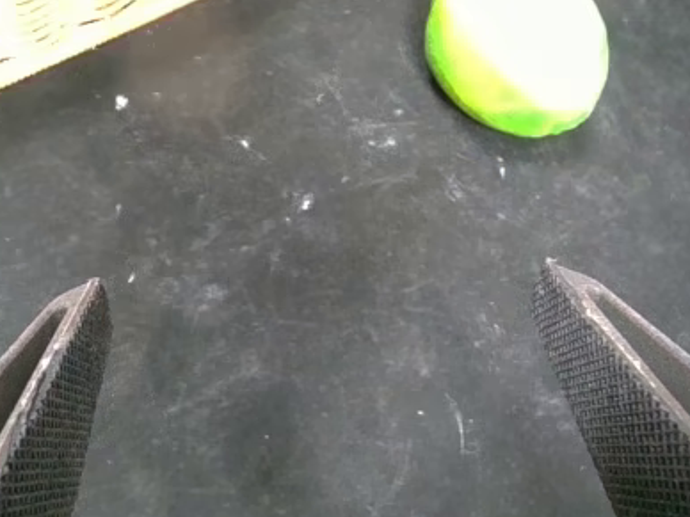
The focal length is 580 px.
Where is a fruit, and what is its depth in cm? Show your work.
Pixel: (518, 59)
Edge pixels: (427, 65), (609, 65)
Apparent size = 609 - 427 = 182 px
Actual size ≈ 7.5 cm
Distance = focal length · actual size / apparent size = 580 · 7.5 / 182 = 23.9 cm
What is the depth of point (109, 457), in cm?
21.6
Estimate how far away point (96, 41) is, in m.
0.253
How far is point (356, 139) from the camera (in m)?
0.264
